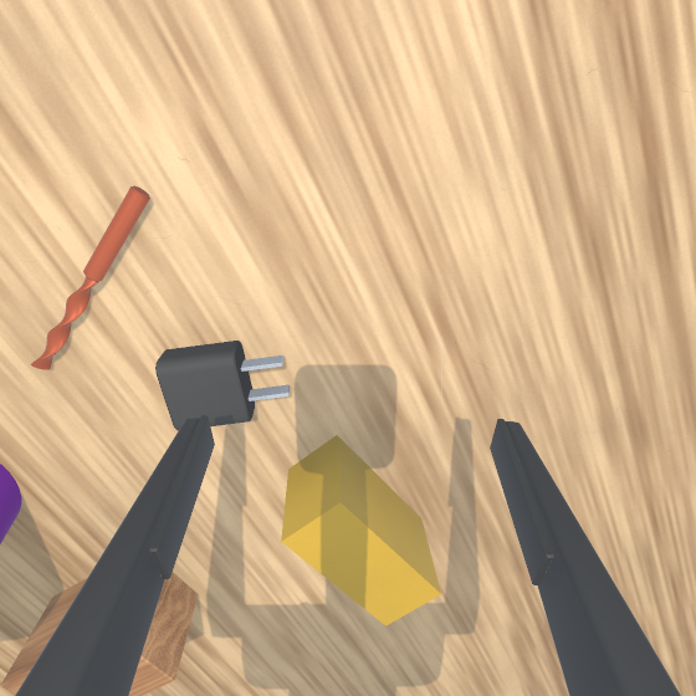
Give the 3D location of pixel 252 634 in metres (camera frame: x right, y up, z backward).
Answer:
(-0.050, -0.152, -0.242)

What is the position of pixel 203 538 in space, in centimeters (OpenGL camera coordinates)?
(-6.7, -8.9, -21.3)

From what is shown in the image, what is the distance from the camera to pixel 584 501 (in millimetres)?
216

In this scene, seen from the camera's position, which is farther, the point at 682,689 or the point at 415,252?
the point at 682,689

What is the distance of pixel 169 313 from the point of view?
167mm

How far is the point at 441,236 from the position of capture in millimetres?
160

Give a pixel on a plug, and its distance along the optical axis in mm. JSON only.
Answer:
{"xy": [213, 383], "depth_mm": 161}

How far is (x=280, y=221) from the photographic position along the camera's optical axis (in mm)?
155

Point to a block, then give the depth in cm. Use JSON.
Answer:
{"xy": [358, 532], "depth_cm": 16.3}

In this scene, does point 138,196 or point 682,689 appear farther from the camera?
point 682,689

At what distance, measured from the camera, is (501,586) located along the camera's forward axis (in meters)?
0.24

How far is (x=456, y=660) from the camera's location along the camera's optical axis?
26.1 centimetres

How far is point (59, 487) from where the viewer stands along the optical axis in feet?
0.64

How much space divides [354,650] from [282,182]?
0.24m

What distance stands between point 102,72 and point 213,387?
0.10m

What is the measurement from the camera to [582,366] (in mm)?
185

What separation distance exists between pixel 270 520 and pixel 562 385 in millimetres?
141
